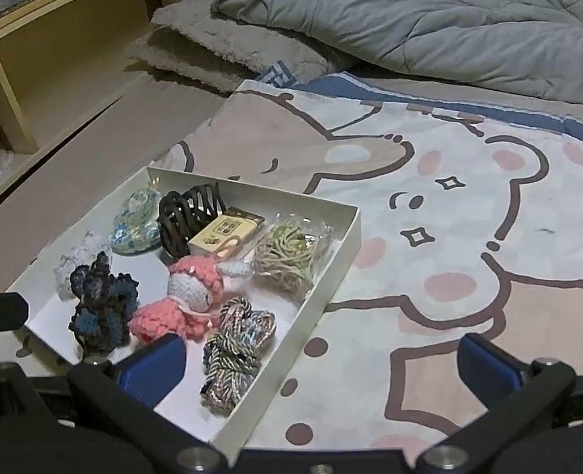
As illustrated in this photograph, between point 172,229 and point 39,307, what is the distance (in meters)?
0.199

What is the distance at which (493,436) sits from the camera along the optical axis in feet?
0.191

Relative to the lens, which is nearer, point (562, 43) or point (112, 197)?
point (112, 197)

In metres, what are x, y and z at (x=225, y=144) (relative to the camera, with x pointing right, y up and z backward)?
(-0.102, 0.142, -0.638)

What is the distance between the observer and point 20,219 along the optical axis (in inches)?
24.40

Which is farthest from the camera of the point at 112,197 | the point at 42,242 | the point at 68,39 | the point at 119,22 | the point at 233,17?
the point at 119,22

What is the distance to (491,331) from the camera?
32.6cm

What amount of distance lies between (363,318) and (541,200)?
0.260 m

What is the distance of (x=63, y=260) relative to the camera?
437mm

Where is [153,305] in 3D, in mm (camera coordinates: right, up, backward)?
(-123, -61, -359)

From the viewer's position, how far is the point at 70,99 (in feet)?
3.040

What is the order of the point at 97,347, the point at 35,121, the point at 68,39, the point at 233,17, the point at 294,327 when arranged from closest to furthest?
the point at 294,327, the point at 97,347, the point at 233,17, the point at 35,121, the point at 68,39

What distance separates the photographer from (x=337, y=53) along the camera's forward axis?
81.2 centimetres

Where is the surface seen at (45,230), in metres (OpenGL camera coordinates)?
(-0.387, 0.009, -0.584)

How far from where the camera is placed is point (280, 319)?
1.264ft

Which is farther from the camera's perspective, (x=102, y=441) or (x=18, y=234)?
(x=18, y=234)

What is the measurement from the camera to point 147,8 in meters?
1.140

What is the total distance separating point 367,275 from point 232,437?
203 millimetres

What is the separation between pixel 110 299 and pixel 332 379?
0.703 feet

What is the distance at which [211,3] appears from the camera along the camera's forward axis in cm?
81.2

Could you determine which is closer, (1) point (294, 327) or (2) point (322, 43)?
(1) point (294, 327)

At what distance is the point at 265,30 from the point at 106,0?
59.7 cm

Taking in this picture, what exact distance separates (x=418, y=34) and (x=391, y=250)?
19.69 inches
